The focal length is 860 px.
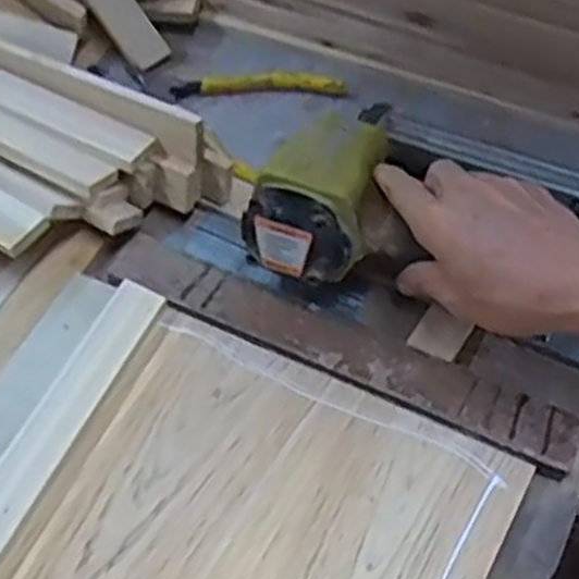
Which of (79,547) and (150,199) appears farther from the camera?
(150,199)

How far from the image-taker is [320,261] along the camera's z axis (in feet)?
1.527

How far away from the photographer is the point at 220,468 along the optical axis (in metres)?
0.442

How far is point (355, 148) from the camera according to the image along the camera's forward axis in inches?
19.23

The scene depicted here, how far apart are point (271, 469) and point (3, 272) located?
199 mm

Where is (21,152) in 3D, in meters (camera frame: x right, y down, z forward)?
(-0.154, -0.078, 0.521)

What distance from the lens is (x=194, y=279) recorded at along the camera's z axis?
0.501 meters

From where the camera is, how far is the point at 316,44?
2.063 ft

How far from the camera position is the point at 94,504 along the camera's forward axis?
43.1 cm

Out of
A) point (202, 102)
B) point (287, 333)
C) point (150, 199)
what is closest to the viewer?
point (287, 333)

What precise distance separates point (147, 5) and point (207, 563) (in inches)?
15.98

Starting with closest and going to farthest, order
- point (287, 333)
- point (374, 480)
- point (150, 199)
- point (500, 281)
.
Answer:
point (500, 281)
point (374, 480)
point (287, 333)
point (150, 199)

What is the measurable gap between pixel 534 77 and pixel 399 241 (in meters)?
0.181

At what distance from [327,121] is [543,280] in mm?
177

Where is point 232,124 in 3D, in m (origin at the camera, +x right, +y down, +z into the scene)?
(-0.038, -0.112, 0.603)

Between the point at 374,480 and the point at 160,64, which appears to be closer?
the point at 374,480

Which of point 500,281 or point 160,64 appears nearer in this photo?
point 500,281

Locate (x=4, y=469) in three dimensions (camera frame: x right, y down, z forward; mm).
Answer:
(-139, 89, 436)

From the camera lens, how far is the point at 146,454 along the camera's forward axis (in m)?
0.445

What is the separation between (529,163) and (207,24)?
265mm

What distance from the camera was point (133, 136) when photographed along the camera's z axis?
52.4cm

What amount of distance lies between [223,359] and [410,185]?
0.139 meters

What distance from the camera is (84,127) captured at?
530 mm
